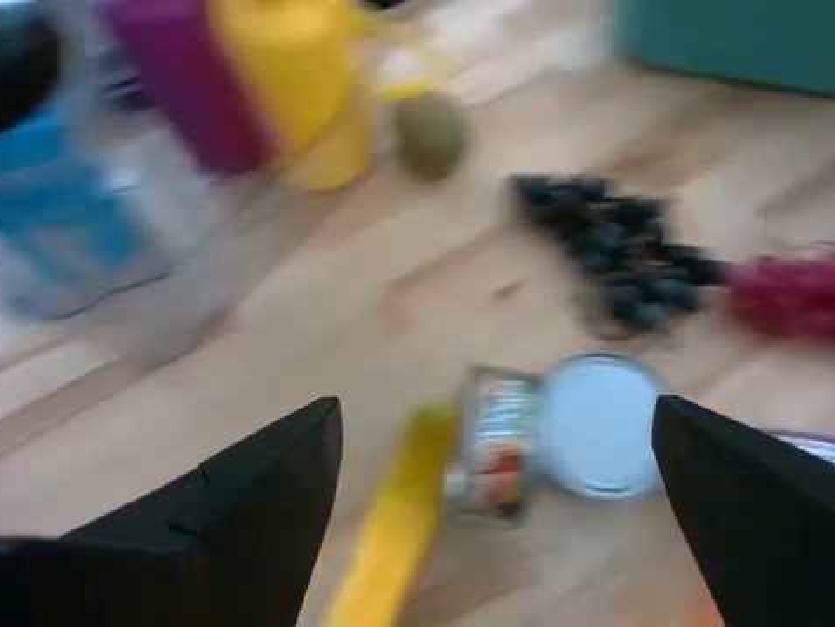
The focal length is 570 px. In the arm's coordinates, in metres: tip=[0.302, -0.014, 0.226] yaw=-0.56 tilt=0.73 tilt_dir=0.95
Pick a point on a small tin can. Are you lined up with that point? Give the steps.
Small tin can: pixel (498, 462)
Where the gripper would land if lowered vertically: (449, 500)
Gap right in the picture ≈ 0.019 m
Gap up in the picture ≈ 0.012 m
Picture right, in the arm's axes = (cos(yaw), sin(yaw)) = (cos(-0.56), sin(-0.56)) = (0.847, -0.531)
Picture up, in the arm's axes = (-sin(yaw), cos(yaw)) = (0.531, 0.847)
Move = gap right * picture right + gap up * picture up = 0.019 * (0.847, -0.531) + 0.012 * (0.531, 0.847) = (0.022, 0.000) m
Goal = tip + move = (0.302, -0.014) + (0.022, 0.000) = (0.324, -0.014) m
Length of the move = sqrt(0.022^2 + 0.000^2) = 0.022 m
Lined up (within 0.02 m)? 0.022 >= 0.02, so no
